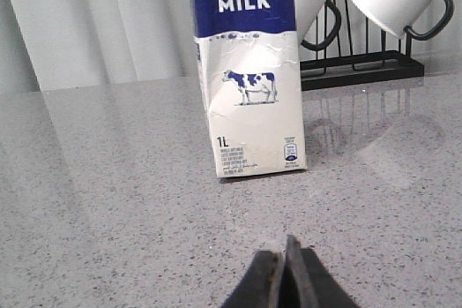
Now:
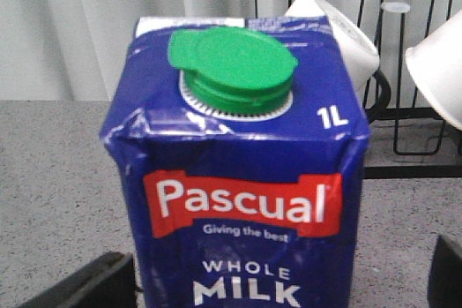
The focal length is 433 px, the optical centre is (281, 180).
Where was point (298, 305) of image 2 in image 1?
[269, 6]
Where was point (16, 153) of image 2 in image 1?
[77, 105]
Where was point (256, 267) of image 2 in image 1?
out of view
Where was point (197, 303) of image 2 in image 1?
[220, 10]
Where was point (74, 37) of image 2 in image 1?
[111, 33]
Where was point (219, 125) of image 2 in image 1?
out of view
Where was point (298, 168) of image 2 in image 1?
out of view
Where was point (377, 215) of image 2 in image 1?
[341, 98]
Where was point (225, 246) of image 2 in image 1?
out of view
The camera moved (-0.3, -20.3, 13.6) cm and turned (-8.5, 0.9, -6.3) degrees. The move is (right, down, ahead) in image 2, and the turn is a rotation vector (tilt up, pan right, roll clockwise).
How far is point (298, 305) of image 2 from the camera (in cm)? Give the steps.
Same point in image 1: (269, 6)
Lens distortion: small
Corrected for the turn = (269, 6) rotated by (8.5, -0.9, 6.3) degrees = (285, -75)
Shift in y = -75 - 305 = -380 px
Pixels from centre = -75 - 180 = -255 px
Depth = (focal length × move down - pixels from centre × move ahead) / shift = (433 × (-20.3) - (-255) × 13.6) / (-380) = (-8789.9 - (-3468)) / (-380) = -5321.9 / (-380) = 14.0 cm
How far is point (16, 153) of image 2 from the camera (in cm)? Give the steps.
Same point in image 1: (77, 105)
Lens distortion: small
Corrected for the turn = (77, 105) rotated by (8.5, -0.9, 6.3) degrees = (73, 12)
Shift in y = 12 - 153 = -141 px
Pixels from centre = 12 - 180 = -168 px
Depth = (focal length × move down - pixels from centre × move ahead) / shift = (433 × (-20.3) - (-168) × 13.6) / (-141) = (-8789.9 - (-2284.8)) / (-141) = -6505.1 / (-141) = 46.1 cm
